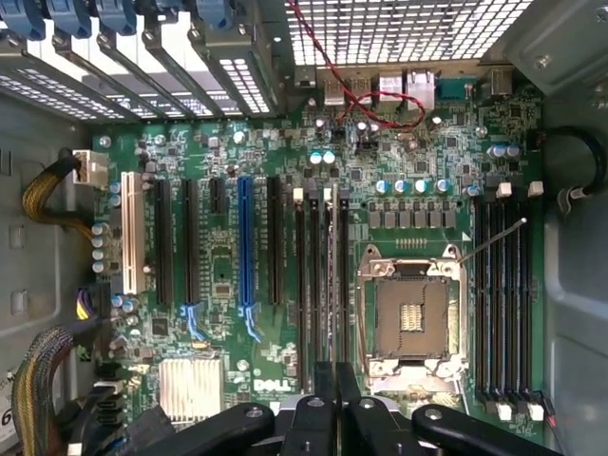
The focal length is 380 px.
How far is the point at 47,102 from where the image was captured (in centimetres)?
22.6

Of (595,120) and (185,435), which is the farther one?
(595,120)

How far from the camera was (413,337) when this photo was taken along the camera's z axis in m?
0.264

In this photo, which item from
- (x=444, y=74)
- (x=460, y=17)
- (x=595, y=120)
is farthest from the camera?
(x=444, y=74)

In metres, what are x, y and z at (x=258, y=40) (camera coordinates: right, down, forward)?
(-0.020, -0.087, 0.167)

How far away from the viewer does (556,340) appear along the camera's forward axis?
248 millimetres

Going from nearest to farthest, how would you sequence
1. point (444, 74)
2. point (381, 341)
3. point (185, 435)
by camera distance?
point (185, 435) < point (444, 74) < point (381, 341)

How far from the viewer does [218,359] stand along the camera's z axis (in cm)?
27.5

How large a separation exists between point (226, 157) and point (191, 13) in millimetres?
121

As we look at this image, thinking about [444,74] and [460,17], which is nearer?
[460,17]

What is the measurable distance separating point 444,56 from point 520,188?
10.2cm

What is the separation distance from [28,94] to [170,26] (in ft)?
0.369

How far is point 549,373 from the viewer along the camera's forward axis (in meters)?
0.253

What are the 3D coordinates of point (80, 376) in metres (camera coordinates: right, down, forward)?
(-0.163, 0.105, 0.270)

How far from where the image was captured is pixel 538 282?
0.258 meters

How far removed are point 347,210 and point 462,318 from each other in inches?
4.41

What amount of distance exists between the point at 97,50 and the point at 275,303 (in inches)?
7.07

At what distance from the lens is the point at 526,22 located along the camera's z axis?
178 millimetres

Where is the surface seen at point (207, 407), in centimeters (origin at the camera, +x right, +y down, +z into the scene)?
(-6.9, 12.6, 26.8)

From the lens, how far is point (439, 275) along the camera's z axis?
0.858 feet

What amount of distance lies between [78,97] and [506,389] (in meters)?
0.336

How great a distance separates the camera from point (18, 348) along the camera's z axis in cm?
21.9
